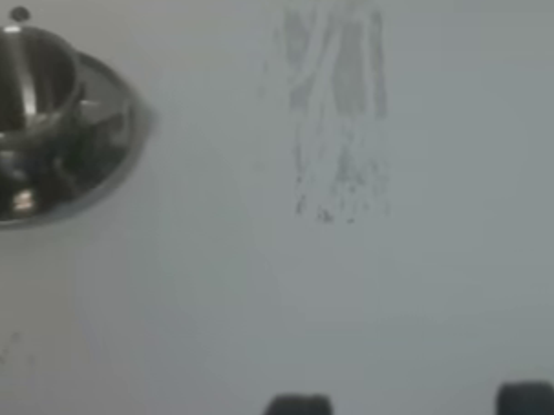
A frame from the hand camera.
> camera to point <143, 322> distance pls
16.2 inches
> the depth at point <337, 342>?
15.9 inches
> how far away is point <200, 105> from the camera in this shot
18.7 inches
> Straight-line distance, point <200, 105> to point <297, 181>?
2.3 inches
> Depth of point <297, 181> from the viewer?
17.6 inches
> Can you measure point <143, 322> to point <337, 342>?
2.8 inches
